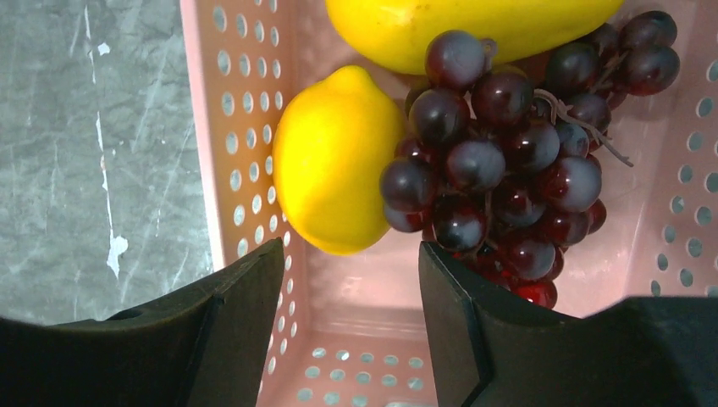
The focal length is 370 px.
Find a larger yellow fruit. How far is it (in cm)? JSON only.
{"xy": [339, 129], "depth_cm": 14.5}
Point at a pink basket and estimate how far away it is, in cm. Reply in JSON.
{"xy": [347, 355], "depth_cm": 22.3}
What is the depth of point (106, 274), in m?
0.26
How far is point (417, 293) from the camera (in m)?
0.23
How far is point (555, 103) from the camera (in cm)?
13.6
